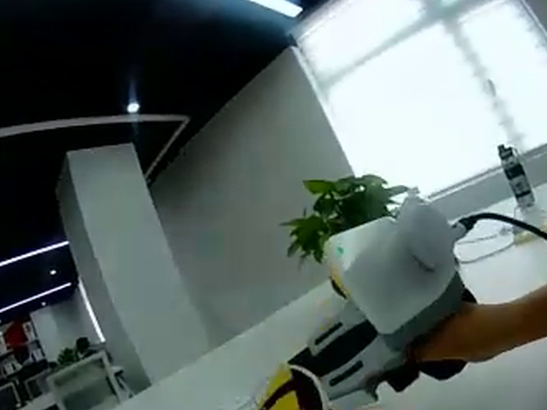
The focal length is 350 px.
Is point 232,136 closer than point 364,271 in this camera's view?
No

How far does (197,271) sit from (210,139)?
1.37 meters

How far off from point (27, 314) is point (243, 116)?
4.27 m

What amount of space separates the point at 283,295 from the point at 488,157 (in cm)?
193.5

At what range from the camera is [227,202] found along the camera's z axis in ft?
10.40

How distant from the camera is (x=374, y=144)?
2.30 meters

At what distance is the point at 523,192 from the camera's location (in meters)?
0.96

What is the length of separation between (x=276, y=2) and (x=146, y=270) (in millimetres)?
2159

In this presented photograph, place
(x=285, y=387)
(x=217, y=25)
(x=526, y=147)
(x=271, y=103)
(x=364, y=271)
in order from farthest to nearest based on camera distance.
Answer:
1. (x=271, y=103)
2. (x=217, y=25)
3. (x=526, y=147)
4. (x=285, y=387)
5. (x=364, y=271)

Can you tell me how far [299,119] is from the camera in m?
2.60

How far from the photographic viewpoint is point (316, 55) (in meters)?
2.50

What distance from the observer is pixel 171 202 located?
374.0 centimetres

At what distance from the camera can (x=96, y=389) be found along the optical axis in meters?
1.62

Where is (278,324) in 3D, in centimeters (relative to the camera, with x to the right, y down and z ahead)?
(1.1, 37.6, 105.6)

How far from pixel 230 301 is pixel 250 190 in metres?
1.12

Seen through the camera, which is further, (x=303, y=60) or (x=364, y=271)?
(x=303, y=60)

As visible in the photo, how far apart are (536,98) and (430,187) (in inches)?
36.42

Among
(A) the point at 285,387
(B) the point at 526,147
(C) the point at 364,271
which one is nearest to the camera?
(C) the point at 364,271

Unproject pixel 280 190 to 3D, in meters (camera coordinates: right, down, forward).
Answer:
(0.052, -0.111, 2.780)

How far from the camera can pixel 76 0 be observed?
1.61m

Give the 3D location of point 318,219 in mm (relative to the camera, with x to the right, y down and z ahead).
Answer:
(125, 39, 973)

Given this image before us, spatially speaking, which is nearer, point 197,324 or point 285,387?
point 285,387

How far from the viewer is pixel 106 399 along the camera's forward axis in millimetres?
1623
